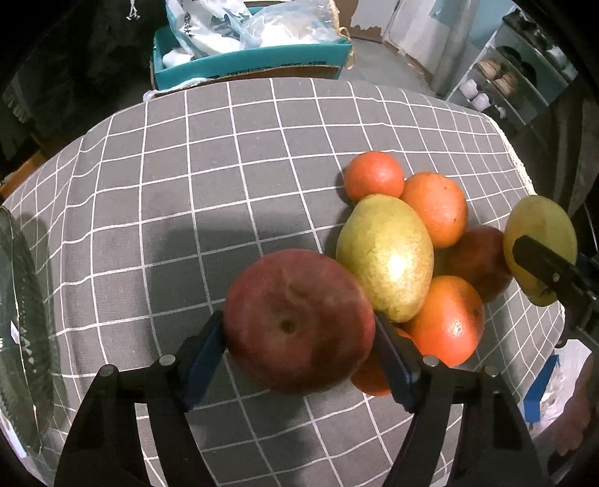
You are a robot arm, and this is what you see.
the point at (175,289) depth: 5.1 in
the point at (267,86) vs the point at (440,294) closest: the point at (440,294)
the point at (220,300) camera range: 5.4 in
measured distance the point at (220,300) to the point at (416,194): 6.0 in
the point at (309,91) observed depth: 7.2 in
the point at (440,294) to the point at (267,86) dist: 8.8 in
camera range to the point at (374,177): 5.6 in
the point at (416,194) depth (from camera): 5.7 in
